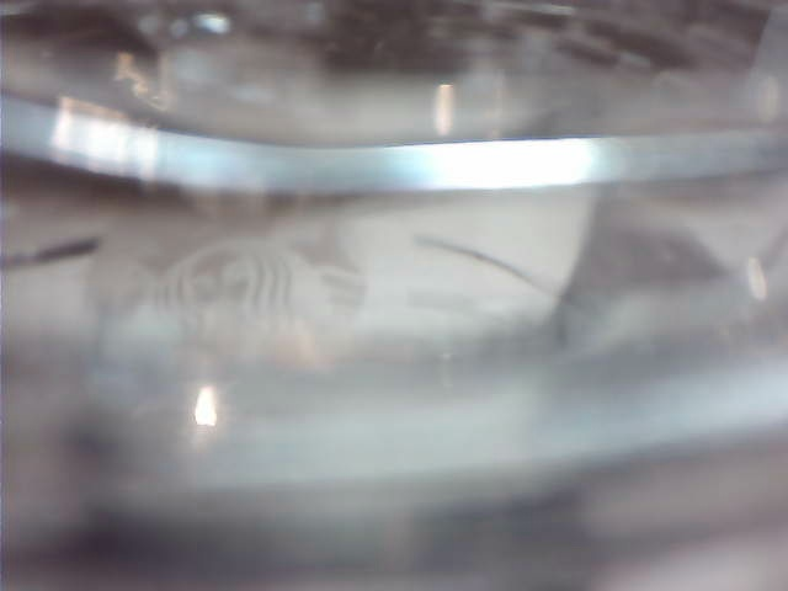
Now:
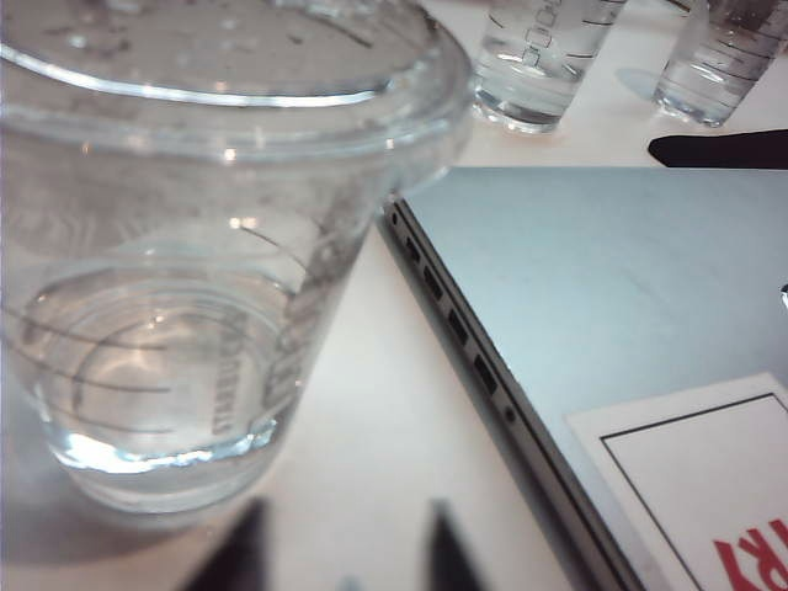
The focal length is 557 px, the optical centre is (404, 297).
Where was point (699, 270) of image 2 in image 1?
out of view
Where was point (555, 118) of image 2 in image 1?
out of view
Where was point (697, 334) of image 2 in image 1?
out of view
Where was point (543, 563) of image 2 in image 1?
out of view
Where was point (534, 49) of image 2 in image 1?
out of view
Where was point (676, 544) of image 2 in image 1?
out of view
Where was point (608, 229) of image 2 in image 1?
out of view
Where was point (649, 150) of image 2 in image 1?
out of view
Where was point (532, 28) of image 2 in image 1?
out of view
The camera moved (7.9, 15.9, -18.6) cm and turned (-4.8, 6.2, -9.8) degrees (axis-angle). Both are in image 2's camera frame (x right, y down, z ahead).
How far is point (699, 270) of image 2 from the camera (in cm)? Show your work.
Same point in image 1: out of view, so can't triangulate
Depth by eye ≈ 23.9 cm
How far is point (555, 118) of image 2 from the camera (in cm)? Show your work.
Same point in image 1: out of view, so can't triangulate
Depth by eye ≈ 36.9 cm
